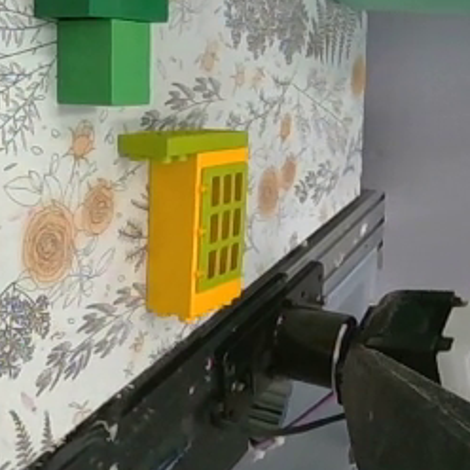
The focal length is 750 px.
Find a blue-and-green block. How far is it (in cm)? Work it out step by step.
Pixel: (101, 50)
Opposite edges: (57, 62), (148, 62)
Span in pixels = 148 - 57 = 91 px
Actual span ≈ 4.3 cm
Depth = focal length × actual span / span in pixels = 750 × 4.3 / 91 = 35.4 cm
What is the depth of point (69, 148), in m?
0.37
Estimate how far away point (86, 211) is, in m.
0.39
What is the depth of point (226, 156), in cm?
43.7
